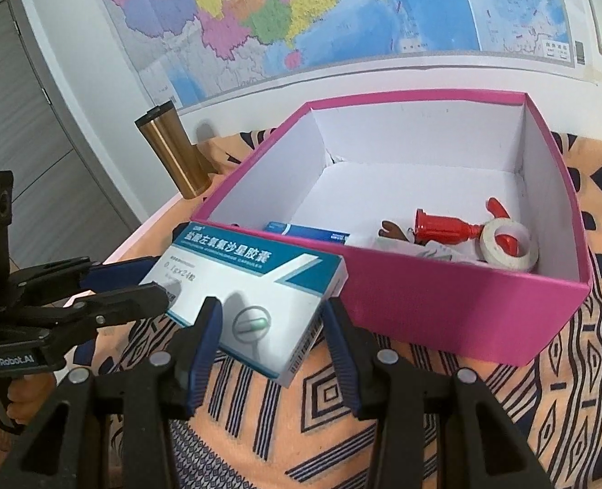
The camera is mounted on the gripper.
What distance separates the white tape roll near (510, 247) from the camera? 19.7 centimeters
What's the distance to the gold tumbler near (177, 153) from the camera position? 46.9 centimeters
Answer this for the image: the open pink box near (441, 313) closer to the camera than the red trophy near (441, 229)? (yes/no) yes
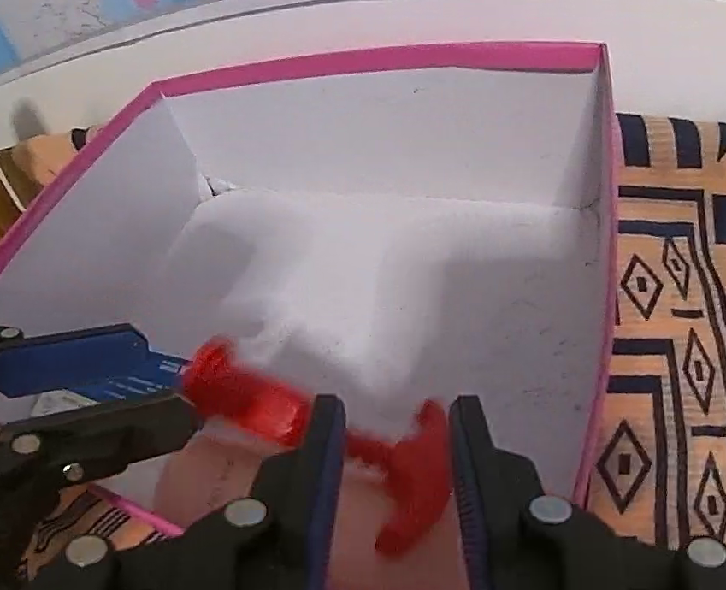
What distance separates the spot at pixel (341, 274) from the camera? 30.1 centimeters
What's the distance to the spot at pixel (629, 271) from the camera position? 25.5 centimeters
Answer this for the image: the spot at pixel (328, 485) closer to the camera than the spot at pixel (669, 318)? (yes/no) yes
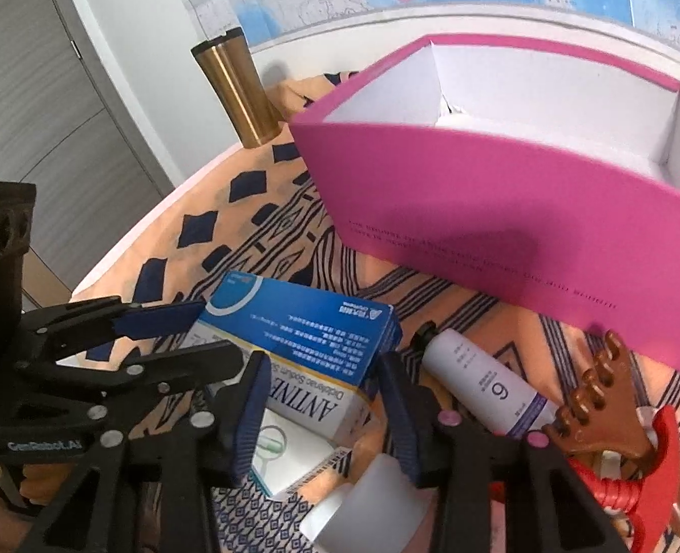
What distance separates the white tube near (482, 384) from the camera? 12.6 centimeters
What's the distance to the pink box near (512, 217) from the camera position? 12.2 centimeters
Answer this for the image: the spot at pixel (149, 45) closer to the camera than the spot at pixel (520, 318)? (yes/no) no
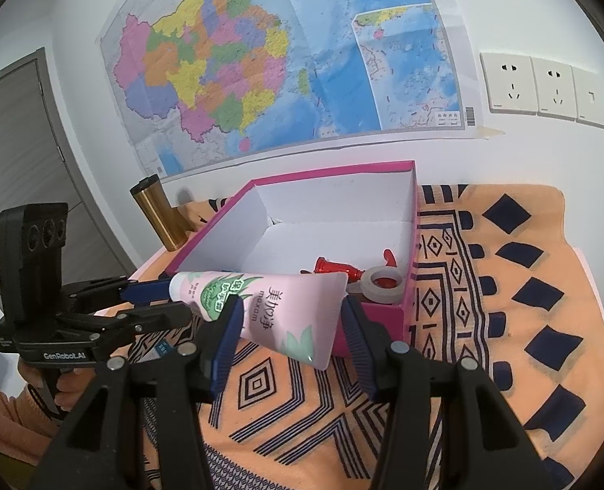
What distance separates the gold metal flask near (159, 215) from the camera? 53.1 centimeters
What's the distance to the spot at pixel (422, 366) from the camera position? 6.5 centimeters
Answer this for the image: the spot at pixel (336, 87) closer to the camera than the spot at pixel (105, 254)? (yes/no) yes
